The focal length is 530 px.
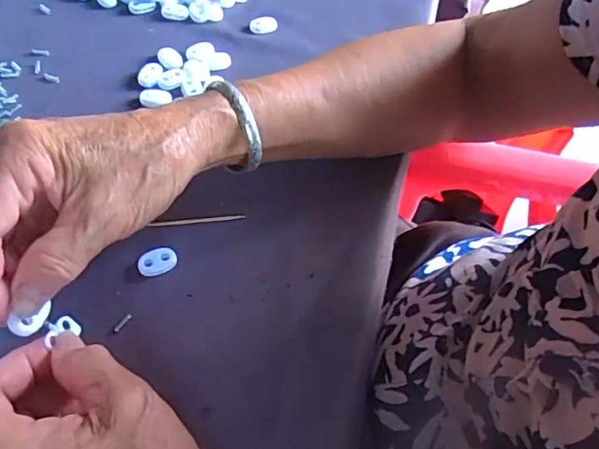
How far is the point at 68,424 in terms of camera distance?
0.208 meters

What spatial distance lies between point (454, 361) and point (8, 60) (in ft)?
1.259

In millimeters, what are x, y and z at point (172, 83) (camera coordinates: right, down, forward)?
(-97, -107, 405)

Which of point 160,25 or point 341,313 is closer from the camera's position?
point 341,313

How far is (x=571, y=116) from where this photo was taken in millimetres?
347

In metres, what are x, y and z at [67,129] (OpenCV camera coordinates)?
(-0.103, -0.042, 0.238)

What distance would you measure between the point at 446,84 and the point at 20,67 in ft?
1.033

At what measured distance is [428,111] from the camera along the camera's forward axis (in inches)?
14.03

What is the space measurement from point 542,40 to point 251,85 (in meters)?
0.186

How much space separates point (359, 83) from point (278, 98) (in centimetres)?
5.7

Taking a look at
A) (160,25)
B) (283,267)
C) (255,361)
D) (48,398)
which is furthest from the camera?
(160,25)

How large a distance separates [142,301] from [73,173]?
0.327 ft

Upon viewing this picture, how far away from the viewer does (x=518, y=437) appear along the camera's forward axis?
236 millimetres

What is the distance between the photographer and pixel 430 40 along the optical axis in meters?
0.344

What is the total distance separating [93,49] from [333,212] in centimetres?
23.9

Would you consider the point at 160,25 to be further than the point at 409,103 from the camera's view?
Yes

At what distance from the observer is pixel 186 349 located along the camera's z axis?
11.53 inches

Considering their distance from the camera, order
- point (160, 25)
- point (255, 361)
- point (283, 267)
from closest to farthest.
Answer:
point (255, 361) < point (283, 267) < point (160, 25)

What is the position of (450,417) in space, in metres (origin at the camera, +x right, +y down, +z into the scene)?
(0.077, 0.098, 0.268)

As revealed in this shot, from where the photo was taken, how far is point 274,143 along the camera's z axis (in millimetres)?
307

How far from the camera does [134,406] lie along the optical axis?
0.213 meters

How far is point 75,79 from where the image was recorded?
40.6 cm

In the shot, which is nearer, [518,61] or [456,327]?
[456,327]
